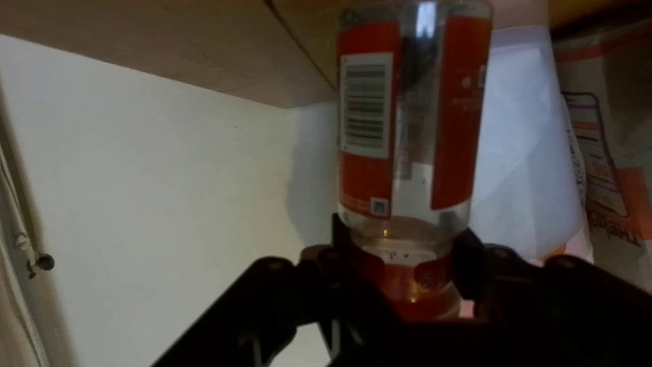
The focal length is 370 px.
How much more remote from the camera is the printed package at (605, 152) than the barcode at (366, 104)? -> The gap is 0.150 m.
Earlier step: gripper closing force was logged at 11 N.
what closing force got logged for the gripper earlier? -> The logged closing force was 11 N.
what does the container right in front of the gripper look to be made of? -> clear plastic or glass
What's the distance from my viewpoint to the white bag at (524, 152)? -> That's 0.260 m.
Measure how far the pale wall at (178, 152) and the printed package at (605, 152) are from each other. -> Looks like 0.467 m.
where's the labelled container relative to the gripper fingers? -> It's between the two gripper fingers.
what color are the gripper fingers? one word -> Black
